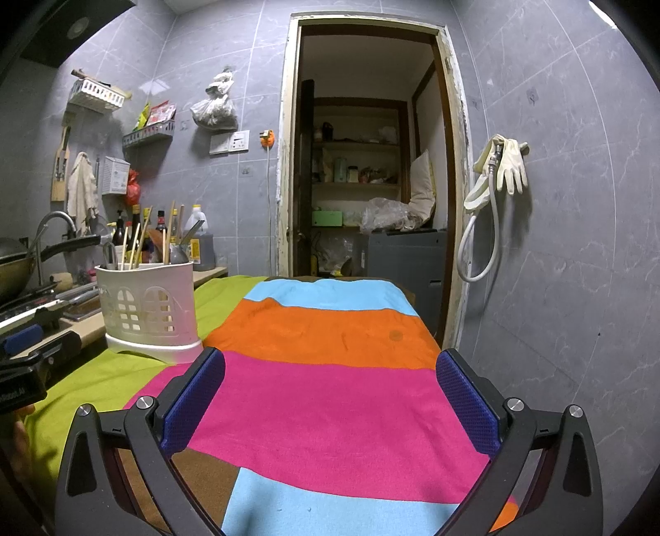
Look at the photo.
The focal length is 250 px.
Q1. What's the depth of the point at [428, 293] in this frame, in cm? Leave out the unit.
A1. 133

Q2. Estimate how far from the lens the open doorway located at [367, 184] is. Measure in cm. Leave out the unit.
A2. 208

Q3. How far is the point at [446, 304] from where the picture was taken, in cm? Leave out the unit.
A3. 103

Q4. Could you estimate how far the striped cloth located at [331, 396] is from the camera, in cm? Leave out the unit.
A4. 24

Q5. Could you estimate how far the point at [399, 156] is from the camera, in cm? Leave out the unit.
A5. 199

Q6. What's the depth of the point at [357, 106] in this frame, in cm? Leave out the unit.
A6. 190

